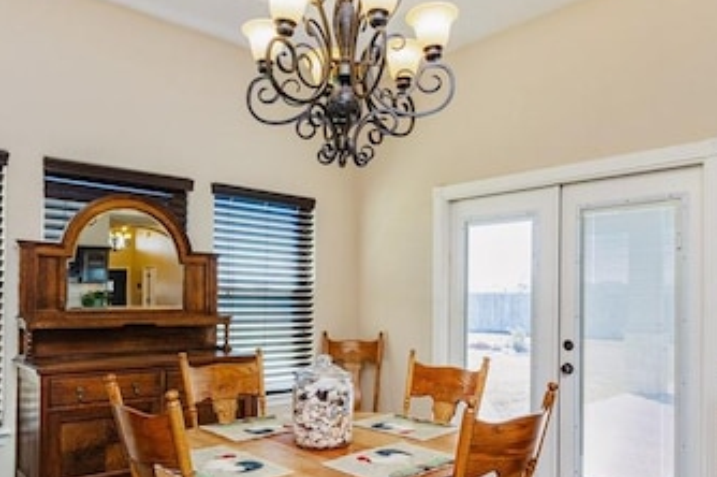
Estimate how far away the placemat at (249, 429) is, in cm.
258.7
